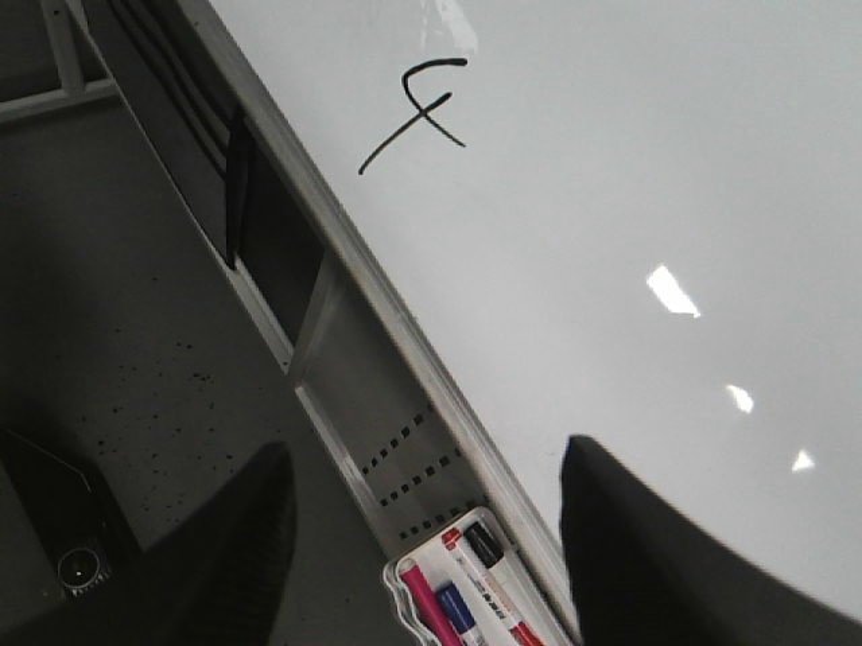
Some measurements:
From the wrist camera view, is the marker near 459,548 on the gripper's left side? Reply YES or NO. NO.
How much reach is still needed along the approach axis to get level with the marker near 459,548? 0.294 m.
